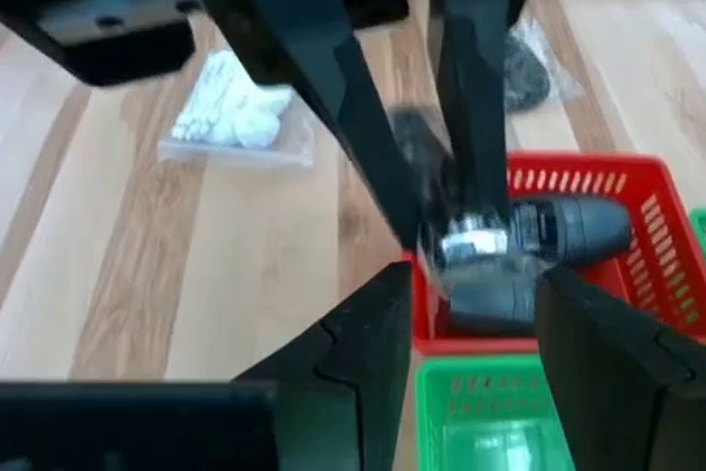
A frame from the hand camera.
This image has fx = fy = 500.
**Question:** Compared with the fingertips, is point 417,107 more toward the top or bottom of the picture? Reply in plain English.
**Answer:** Point 417,107 is closer to the top edge than the fingertips.

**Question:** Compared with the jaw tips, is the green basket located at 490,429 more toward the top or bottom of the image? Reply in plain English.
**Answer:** The green basket located at 490,429 is nearer the bottom of the image than the jaw tips.

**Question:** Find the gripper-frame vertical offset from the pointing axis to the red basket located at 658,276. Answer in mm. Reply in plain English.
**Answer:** For the arm to point straight at the red basket located at 658,276, its up/down shift in gripper coordinates is 85 mm down.

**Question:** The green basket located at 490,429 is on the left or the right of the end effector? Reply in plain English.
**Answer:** For alignment with the green basket located at 490,429, the direction of travel is right.

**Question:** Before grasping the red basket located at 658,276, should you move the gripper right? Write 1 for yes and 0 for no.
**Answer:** 1

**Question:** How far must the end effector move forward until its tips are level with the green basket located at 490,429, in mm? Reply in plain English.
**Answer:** Counting only the direction the gripper points, the green basket located at 490,429 is ahead of the jaw tips by 94 mm.

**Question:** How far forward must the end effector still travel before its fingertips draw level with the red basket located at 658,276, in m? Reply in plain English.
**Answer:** Measured along the approach axis, the fingertips are short of the red basket located at 658,276 by 0.149 m.

